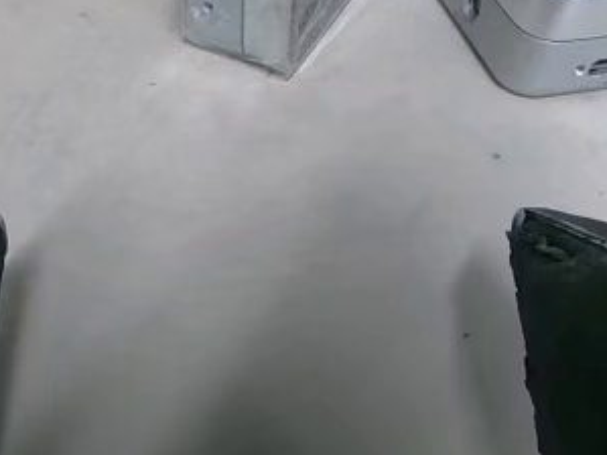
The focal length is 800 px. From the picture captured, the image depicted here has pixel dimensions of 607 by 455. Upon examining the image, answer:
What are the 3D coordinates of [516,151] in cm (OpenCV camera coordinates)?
(3.5, -1.3, 14.1)

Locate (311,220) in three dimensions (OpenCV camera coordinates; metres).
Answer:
(0.001, -0.001, 0.127)

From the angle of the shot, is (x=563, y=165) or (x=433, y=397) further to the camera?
(x=563, y=165)

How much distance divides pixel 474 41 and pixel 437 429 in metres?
0.081

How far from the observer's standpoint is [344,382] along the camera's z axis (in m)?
0.109

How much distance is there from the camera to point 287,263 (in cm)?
12.1

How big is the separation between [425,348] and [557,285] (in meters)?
0.026

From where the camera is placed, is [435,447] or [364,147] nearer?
[435,447]

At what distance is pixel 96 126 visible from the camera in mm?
135

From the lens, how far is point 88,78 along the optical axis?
5.63 inches

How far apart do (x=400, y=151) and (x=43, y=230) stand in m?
0.060

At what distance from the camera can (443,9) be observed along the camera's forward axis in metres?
0.166

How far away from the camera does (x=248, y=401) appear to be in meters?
0.106

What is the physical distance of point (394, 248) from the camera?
125 mm

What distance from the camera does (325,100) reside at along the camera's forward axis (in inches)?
5.70

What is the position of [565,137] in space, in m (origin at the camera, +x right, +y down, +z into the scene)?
(0.044, -0.016, 0.145)

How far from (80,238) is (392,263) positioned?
0.154ft

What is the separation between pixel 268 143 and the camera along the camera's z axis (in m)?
0.136

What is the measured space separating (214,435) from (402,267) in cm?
3.9

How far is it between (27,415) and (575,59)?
10.9cm
